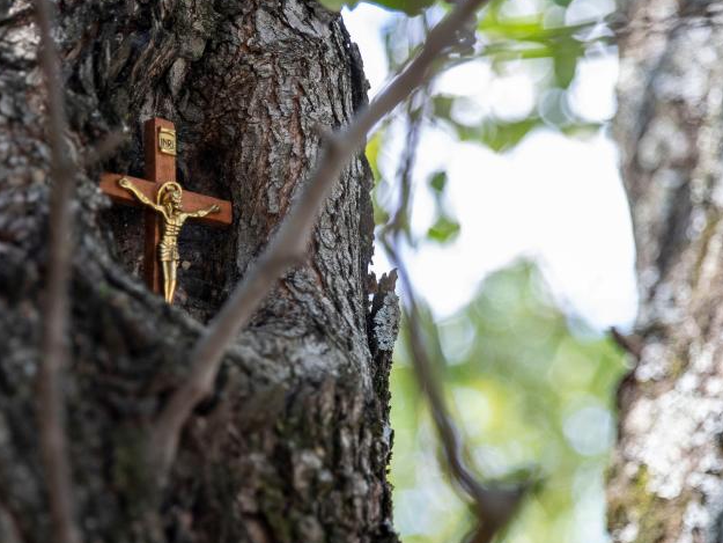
[INFO] lens-to-crucifix distance: 899 millimeters.
[INFO] the surface at (x=304, y=284) depth value: 868 millimeters.
[INFO] the cross horizontal arm near (x=185, y=202) ↔ the gold jesus figure near (x=171, y=227) distance: 15 millimeters.
